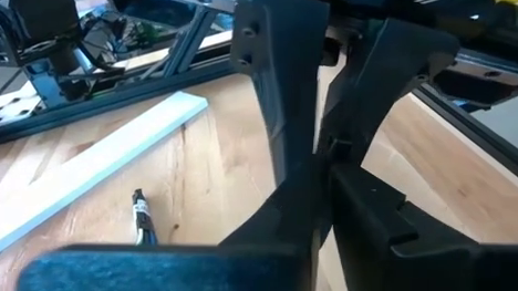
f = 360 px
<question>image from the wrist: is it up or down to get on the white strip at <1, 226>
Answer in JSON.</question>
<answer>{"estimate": "down"}</answer>
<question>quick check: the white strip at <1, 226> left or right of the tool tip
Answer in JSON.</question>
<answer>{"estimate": "left"}</answer>
